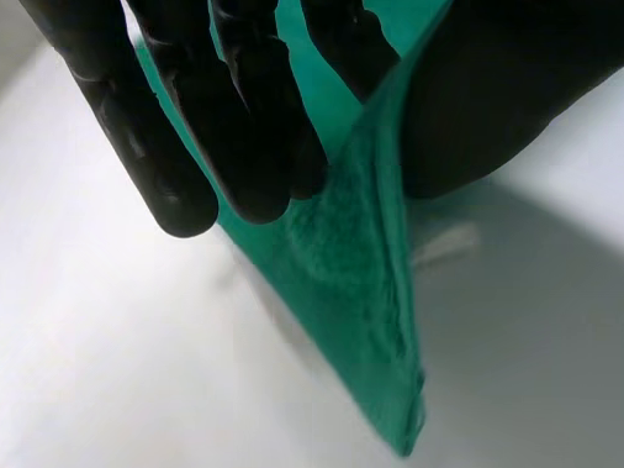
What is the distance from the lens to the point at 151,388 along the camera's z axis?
23.3 centimetres

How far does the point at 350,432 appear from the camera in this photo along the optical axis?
17.4cm

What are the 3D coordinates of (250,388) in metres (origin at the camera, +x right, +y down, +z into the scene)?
(-0.026, 0.064, 0.203)

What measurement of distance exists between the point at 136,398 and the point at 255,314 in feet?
0.252

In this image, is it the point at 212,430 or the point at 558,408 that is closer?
the point at 558,408

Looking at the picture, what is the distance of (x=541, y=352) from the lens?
151mm

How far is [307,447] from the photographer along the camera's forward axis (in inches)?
7.08

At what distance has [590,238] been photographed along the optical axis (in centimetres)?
15.6

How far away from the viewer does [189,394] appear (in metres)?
0.219

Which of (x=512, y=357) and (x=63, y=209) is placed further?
(x=63, y=209)

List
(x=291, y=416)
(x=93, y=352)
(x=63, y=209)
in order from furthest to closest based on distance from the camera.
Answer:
(x=63, y=209) → (x=93, y=352) → (x=291, y=416)

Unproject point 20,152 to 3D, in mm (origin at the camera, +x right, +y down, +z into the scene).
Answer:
(-287, -80, 472)

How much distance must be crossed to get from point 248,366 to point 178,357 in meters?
0.044

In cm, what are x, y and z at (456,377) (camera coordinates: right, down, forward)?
(4.9, 4.8, 16.2)

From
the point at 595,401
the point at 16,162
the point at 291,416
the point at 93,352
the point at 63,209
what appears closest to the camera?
the point at 595,401

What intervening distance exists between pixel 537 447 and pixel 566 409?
1.4 centimetres

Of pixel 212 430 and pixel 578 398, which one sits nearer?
pixel 578 398

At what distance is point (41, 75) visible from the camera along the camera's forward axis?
21.88 inches

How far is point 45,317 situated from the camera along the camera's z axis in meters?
0.311

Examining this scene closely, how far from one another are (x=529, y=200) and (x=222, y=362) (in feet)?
0.471

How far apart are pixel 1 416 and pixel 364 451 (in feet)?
0.797

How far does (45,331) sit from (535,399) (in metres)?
0.285

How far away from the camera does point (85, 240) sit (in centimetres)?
32.3
